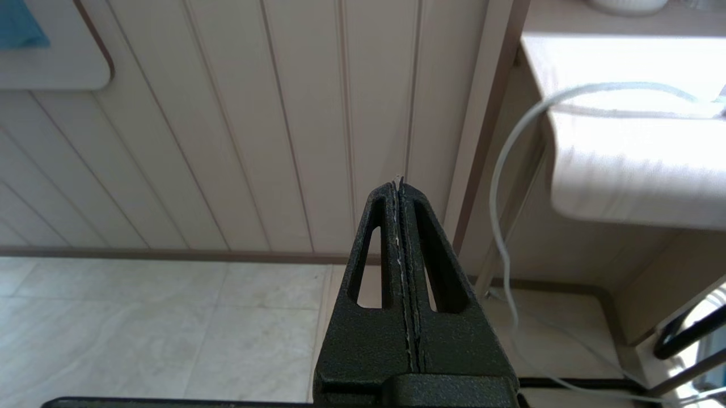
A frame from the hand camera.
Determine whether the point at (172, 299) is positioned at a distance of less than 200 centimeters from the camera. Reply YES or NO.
YES
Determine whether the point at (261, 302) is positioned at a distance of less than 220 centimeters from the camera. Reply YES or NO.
YES
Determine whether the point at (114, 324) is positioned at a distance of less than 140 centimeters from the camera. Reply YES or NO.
YES
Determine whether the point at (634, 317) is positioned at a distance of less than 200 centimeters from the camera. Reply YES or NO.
YES
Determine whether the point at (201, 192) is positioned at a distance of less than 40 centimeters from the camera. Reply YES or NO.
NO
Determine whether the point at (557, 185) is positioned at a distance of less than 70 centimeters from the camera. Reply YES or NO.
YES
